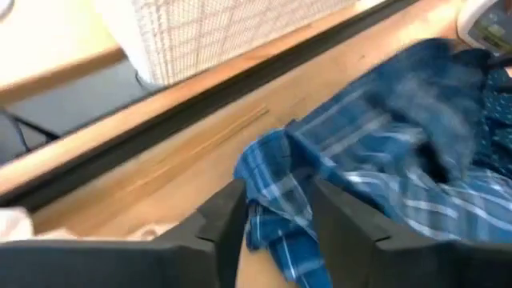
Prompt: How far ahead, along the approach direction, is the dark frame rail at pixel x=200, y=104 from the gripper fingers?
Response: 16.0 cm

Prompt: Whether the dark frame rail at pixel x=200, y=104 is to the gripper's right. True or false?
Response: False

